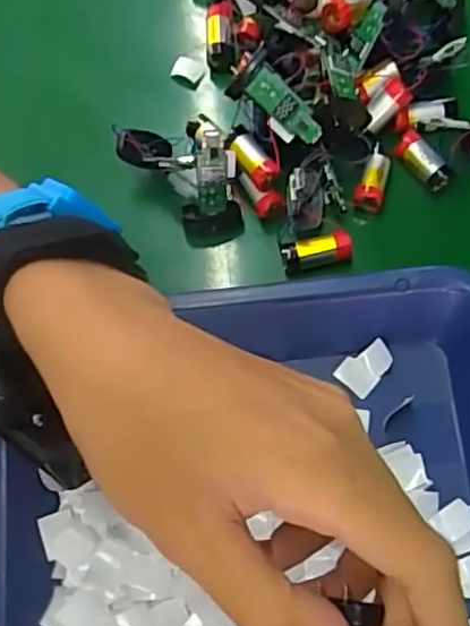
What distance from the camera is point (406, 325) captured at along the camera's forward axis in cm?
33.1

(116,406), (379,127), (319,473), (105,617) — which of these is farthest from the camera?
(379,127)

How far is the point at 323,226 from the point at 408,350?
0.08 meters

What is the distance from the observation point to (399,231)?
388mm

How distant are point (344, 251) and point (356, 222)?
3.9 centimetres

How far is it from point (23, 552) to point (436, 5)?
0.38 m

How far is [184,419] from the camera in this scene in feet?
0.59

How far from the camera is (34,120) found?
0.42 metres

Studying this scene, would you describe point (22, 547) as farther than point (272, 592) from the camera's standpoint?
Yes

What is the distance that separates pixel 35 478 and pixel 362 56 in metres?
0.27

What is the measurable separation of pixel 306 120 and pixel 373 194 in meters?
0.05

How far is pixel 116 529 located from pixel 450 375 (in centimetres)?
18.0

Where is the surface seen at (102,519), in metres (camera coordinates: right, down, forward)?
(-0.062, 0.097, 0.313)

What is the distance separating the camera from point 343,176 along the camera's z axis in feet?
1.25

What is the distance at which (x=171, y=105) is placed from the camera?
0.43 metres

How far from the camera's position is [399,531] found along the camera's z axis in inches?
6.59

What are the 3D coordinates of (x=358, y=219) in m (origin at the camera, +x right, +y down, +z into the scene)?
(0.071, -0.053, 0.385)

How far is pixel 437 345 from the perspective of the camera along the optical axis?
332 mm

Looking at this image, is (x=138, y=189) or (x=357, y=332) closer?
(x=357, y=332)

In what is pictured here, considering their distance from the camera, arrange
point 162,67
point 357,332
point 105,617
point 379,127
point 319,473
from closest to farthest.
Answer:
point 319,473 → point 105,617 → point 357,332 → point 379,127 → point 162,67

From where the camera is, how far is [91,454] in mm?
198

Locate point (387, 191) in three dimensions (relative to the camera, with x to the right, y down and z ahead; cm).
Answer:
(8.7, -6.8, 38.3)

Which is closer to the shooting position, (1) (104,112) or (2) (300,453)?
(2) (300,453)
